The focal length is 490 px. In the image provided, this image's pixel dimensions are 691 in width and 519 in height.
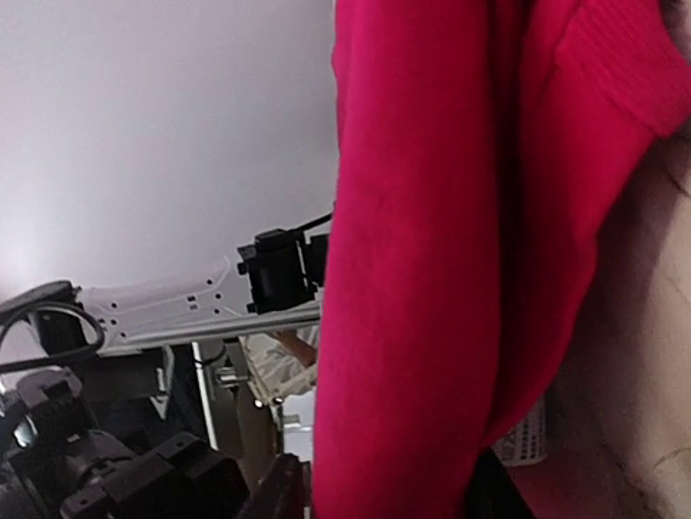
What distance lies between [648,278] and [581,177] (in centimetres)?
2.2

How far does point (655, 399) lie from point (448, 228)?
0.155 ft

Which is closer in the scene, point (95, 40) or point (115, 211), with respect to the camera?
point (95, 40)

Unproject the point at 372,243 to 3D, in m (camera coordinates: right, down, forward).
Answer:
(0.004, -0.002, 0.070)

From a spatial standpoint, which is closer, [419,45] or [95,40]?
[419,45]

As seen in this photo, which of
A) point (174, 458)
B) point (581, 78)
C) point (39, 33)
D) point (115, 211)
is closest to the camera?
point (581, 78)

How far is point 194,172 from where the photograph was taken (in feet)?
2.323

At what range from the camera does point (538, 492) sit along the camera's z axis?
13.0 cm

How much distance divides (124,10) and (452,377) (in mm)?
697

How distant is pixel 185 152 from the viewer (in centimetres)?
69.1

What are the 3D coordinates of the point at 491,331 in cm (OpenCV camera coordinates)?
(2.1, 1.1, 7.1)

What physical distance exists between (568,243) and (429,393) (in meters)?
0.030

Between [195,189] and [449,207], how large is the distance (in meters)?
0.707

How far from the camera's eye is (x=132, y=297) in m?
0.500

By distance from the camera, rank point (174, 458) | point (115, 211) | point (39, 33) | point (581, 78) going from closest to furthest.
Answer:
point (581, 78)
point (174, 458)
point (39, 33)
point (115, 211)

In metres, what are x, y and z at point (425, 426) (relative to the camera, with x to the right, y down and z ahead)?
(0.012, 0.025, 0.070)

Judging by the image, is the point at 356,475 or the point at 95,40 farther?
the point at 95,40

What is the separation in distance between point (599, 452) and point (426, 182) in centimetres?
7.3

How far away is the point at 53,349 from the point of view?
1.530 feet

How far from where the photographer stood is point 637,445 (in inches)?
3.00

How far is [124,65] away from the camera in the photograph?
2.014 feet

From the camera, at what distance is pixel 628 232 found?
0.072 meters

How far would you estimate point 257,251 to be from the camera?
0.540 meters
